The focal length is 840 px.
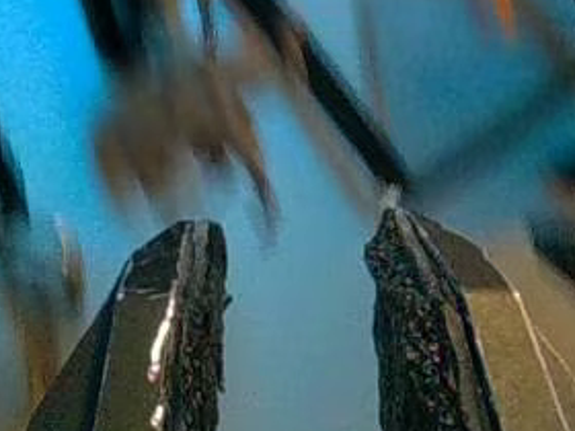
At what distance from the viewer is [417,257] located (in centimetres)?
9.4

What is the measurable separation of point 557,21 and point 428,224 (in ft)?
0.444

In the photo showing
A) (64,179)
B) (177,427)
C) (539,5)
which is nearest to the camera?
(177,427)

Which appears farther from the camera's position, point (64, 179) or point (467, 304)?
point (64, 179)

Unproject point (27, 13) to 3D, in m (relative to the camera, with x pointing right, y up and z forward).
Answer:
(-0.041, 0.032, 0.126)

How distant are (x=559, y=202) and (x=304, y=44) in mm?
98

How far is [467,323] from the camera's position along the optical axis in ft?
0.273

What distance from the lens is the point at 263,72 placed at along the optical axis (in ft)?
0.567

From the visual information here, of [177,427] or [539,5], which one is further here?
[539,5]

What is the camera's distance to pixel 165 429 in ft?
0.242

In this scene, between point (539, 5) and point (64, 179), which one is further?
point (539, 5)

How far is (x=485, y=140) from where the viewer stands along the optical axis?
0.221 m

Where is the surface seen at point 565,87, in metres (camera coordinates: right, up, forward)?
(0.071, 0.034, 0.222)

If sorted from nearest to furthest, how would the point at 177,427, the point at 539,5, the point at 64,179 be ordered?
the point at 177,427 → the point at 64,179 → the point at 539,5

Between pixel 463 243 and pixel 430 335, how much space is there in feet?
0.051

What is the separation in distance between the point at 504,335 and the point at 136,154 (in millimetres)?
86

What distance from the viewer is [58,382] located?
8.0cm

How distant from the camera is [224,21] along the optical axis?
16.1cm

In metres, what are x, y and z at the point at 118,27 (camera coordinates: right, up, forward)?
(-0.030, 0.033, 0.141)

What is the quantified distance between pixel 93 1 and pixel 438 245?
7.5cm

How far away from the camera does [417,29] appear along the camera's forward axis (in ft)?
0.669

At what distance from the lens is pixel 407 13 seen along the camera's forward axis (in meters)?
0.201

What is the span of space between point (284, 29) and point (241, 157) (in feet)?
0.094
